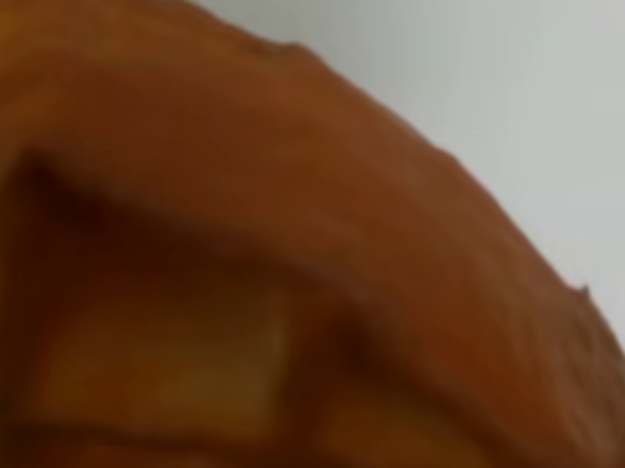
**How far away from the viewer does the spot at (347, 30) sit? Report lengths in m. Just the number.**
0.233

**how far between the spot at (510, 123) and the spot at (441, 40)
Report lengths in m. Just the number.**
0.023

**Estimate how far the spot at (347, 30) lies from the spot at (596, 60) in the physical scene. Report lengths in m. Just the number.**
0.053

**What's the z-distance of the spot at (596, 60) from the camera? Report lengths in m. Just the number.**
0.238

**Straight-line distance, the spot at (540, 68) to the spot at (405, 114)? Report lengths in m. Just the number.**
0.030

